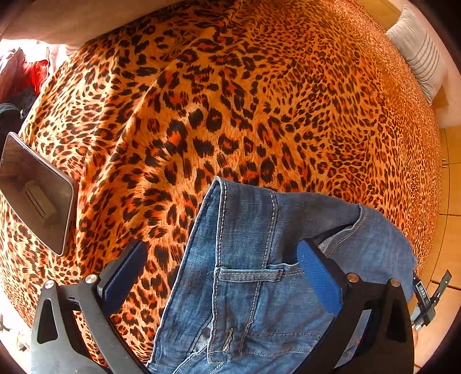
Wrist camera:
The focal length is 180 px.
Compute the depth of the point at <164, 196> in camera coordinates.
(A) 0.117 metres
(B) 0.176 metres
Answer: B
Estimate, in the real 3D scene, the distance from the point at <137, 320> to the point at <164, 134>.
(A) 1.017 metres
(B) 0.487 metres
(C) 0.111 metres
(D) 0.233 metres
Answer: D
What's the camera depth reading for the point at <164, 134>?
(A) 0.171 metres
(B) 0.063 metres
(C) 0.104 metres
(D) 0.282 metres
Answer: A
